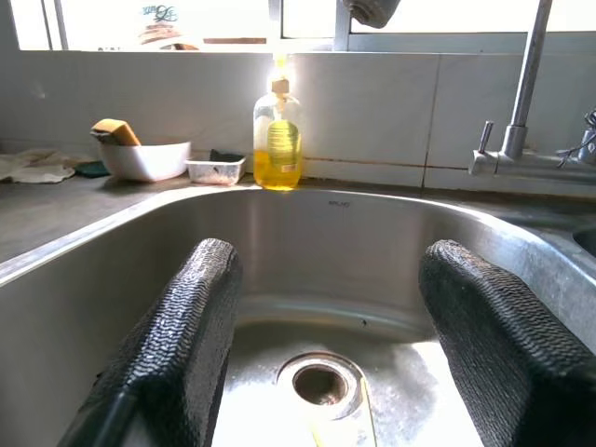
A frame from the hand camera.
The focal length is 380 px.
**Question:** How far is the drain located at (320,384) from me, looking through this camera? Roughly is fine.
**Answer:** about 458 mm

**Question:** Given pixel (308,234) and pixel (391,372), return the one closer to the camera.
**Answer:** pixel (391,372)

**Question:** Of pixel (280,158) and pixel (210,245), which lies nearer to the camera?
**Answer:** pixel (210,245)

**Question:** How far do you reckon pixel (211,218) is from the drain located at (320,384)? Roughly is fine.
**Answer:** about 253 mm

**Question:** what is distance of pixel (211,218) to the camera
Roughly is fine.
**Answer:** about 511 mm

**Question:** Give the depth of pixel (303,168) relative to the camera. Roughly is fine.
**Answer:** about 592 mm

**Question:** How much distance separates the camera from pixel (109,157)? Roughly is fine.
**Answer:** about 532 mm

**Question:** If you stretched a string from pixel (109,157) straight to pixel (308,234), how long would it be? Roughly is fine.
**Answer:** about 301 mm

